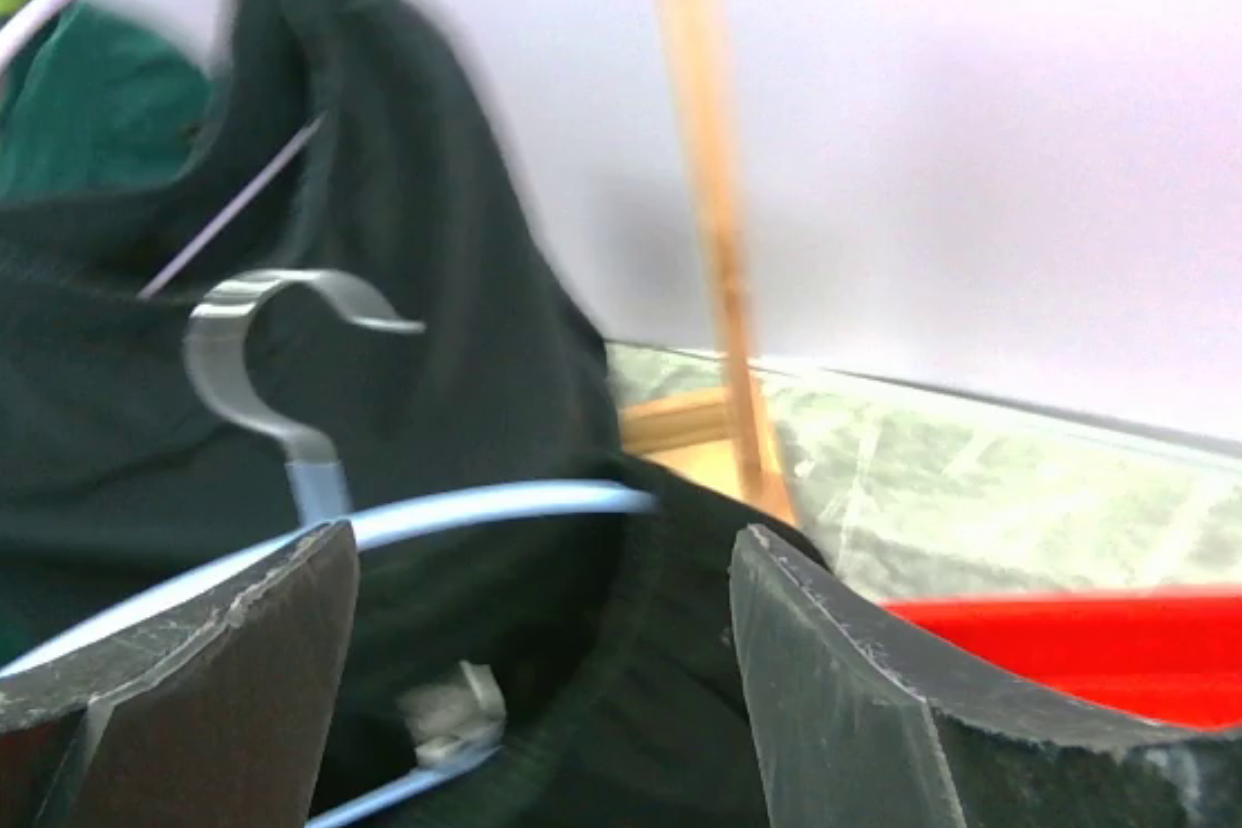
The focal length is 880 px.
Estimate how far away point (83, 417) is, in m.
0.372
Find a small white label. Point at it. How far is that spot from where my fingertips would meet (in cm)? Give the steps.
Where the fingertips would meet: pixel (539, 545), depth ~ 14.9 cm
Small white label: pixel (455, 714), depth ~ 33.1 cm
Ahead = object depth - fingertip depth = 33.1 - 14.9 = 18.2 cm
Right of the fingertips ~ -3.8 cm
Down from the fingertips ~ 8.7 cm
Straight-line distance = sqrt(ahead**2 + right**2 + down**2) = sqrt(18.2**2 + (-3.8)**2 + 8.7**2) = 20.5 cm
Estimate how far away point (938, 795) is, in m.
0.064
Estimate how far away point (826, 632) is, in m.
0.096
